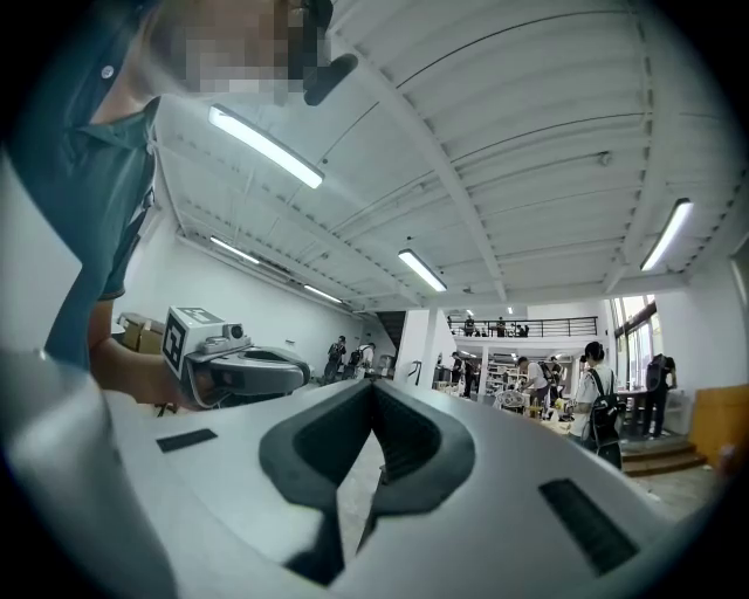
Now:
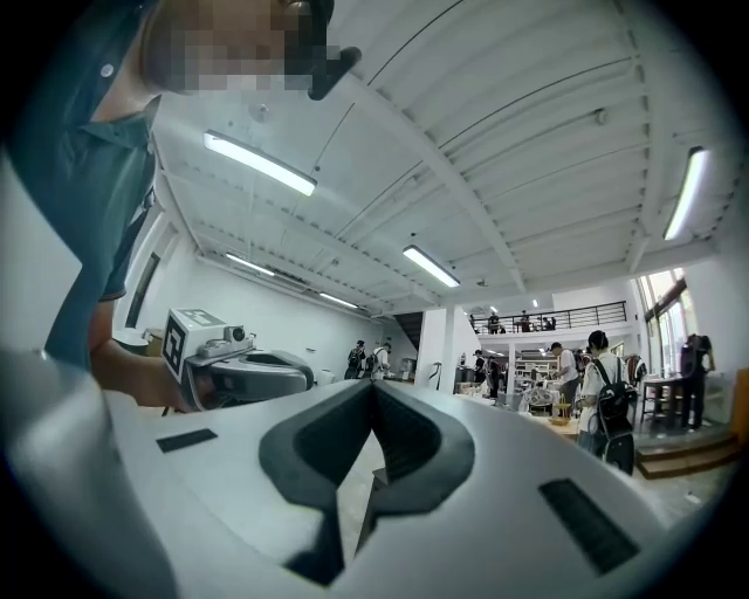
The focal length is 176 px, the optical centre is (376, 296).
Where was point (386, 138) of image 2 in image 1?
[403, 143]
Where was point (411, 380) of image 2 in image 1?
[390, 377]
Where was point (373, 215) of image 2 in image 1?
[373, 215]
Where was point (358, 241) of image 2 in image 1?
[353, 238]
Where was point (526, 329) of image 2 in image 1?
[500, 334]
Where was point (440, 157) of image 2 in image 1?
[451, 170]
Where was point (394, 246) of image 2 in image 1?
[389, 247]
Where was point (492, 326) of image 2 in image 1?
[467, 329]
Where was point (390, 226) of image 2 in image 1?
[388, 227]
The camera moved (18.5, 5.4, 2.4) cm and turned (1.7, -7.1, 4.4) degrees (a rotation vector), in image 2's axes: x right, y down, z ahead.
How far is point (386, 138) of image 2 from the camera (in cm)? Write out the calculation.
Same point in image 1: (403, 143)
Lens distortion: too large to triangulate
Depth ≈ 115.8 cm
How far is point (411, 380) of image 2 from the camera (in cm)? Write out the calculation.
Same point in image 1: (390, 377)
Lens distortion: small
Without the rotation = (390, 377) rotated by (-1.7, 7.1, -4.4) degrees = (419, 383)
Parallax in x = 419 - 411 = 8 px, too small to triangulate
Depth ≈ 448.5 cm
